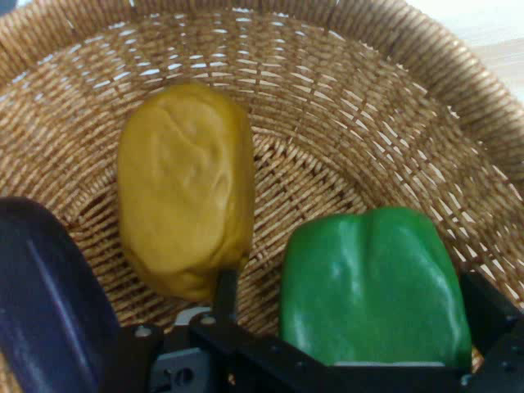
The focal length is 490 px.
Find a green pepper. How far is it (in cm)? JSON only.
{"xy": [372, 286], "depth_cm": 16.1}
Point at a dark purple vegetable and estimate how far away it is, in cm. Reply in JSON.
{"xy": [45, 286], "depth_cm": 19.8}
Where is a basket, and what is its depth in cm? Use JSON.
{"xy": [368, 98], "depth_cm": 20.7}
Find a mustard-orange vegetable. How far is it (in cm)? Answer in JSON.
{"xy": [184, 188], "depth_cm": 18.1}
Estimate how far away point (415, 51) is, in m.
0.177
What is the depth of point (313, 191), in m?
0.234
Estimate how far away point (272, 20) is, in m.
0.203
